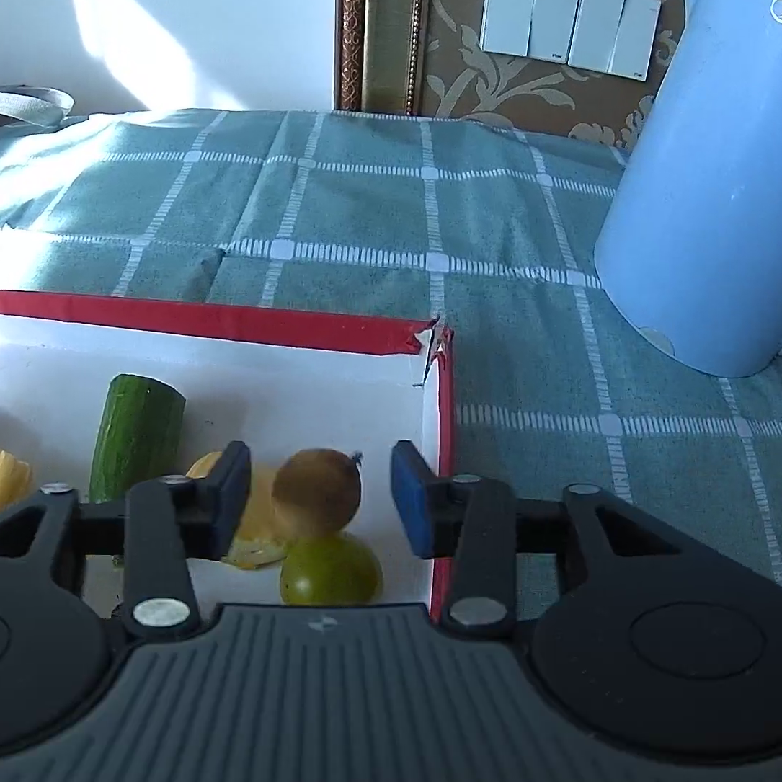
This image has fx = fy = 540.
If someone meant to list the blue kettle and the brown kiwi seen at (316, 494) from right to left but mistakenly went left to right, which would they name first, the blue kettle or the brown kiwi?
the brown kiwi
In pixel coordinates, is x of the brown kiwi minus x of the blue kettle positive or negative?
negative
